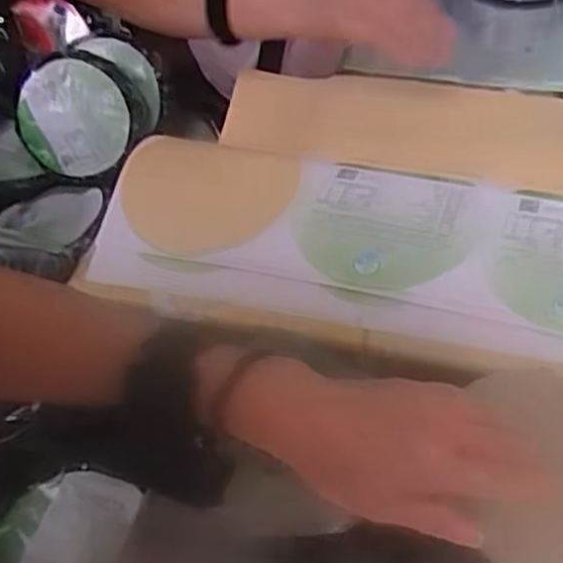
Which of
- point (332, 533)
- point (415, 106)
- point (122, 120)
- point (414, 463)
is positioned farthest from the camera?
point (122, 120)

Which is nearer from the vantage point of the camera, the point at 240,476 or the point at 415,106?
the point at 240,476

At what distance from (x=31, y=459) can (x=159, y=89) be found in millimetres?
546

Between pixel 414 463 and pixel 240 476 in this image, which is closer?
pixel 414 463

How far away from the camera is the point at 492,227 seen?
0.545 metres

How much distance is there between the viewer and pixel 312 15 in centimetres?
66.9

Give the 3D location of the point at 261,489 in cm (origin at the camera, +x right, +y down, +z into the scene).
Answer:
(-1.1, 13.2, 44.5)

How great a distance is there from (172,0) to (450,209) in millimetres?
359

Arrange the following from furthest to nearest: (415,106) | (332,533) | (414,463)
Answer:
(415,106) → (332,533) → (414,463)

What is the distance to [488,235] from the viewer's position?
54.3 cm

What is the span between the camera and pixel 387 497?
1.150 feet

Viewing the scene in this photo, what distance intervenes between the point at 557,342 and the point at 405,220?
158 mm

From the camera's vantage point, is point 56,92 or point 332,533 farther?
point 56,92

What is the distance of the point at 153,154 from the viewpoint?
673 mm

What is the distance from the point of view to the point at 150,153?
26.52 inches

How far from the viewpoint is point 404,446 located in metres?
0.348

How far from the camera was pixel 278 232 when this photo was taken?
0.583 m

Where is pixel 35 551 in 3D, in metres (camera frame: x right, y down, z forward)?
(-0.219, 0.250, 0.678)

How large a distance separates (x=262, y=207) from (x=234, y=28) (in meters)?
0.211

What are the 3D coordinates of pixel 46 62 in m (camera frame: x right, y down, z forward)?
(-0.298, -0.283, 1.029)

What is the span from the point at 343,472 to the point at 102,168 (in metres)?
0.775

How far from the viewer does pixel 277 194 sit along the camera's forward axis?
61.2cm

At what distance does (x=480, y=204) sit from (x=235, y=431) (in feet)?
1.003
